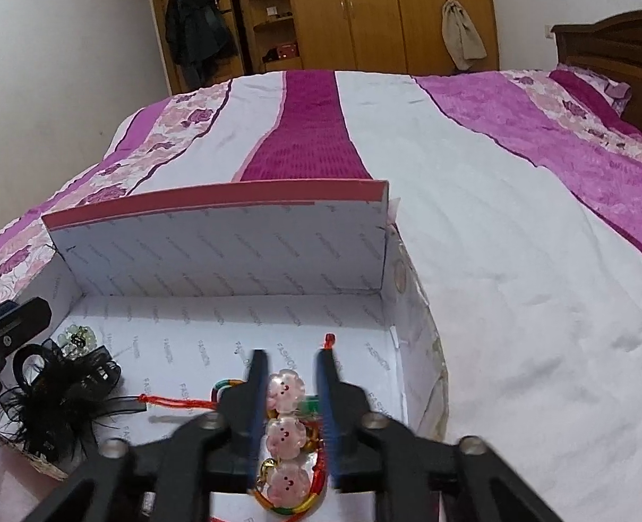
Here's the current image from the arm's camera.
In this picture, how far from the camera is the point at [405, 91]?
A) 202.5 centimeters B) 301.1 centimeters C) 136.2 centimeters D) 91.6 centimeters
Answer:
D)
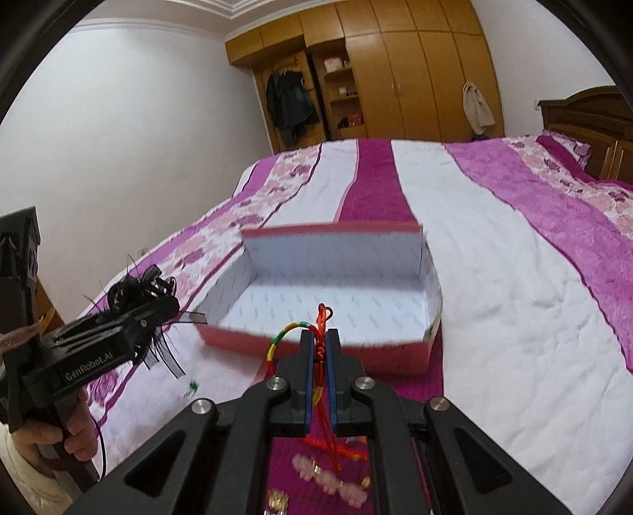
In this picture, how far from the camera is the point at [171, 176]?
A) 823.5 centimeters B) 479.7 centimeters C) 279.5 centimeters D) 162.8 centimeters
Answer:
D)
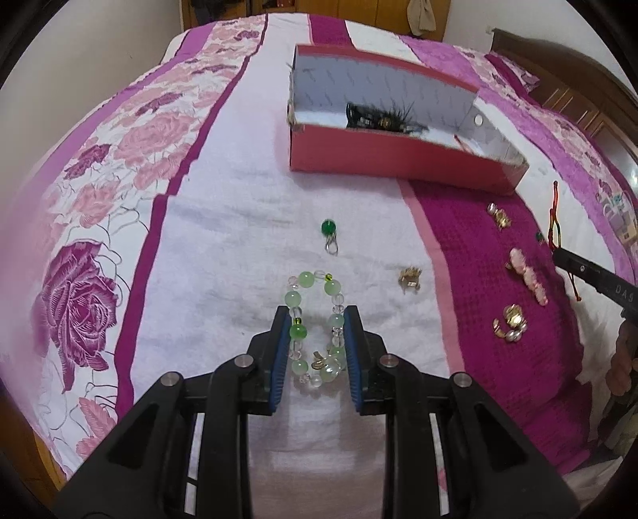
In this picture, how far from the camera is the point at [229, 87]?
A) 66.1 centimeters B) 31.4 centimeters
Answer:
B)
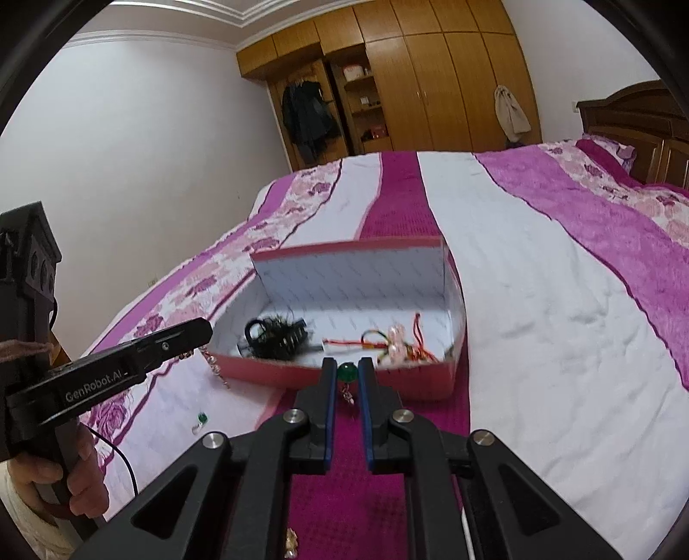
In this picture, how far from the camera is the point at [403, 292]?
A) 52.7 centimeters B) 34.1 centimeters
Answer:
B)
